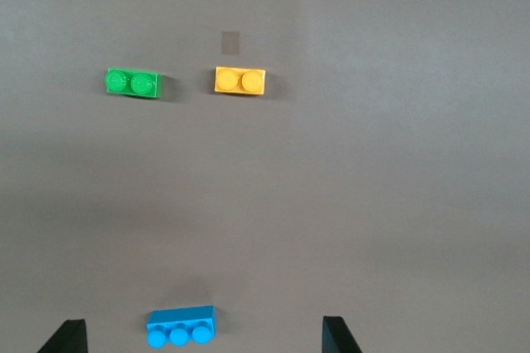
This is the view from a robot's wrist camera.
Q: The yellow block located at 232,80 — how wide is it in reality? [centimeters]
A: 3.2 cm
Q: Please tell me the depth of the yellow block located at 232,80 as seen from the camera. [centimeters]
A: 48.9 cm
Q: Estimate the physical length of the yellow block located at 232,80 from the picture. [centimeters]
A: 5.9 cm
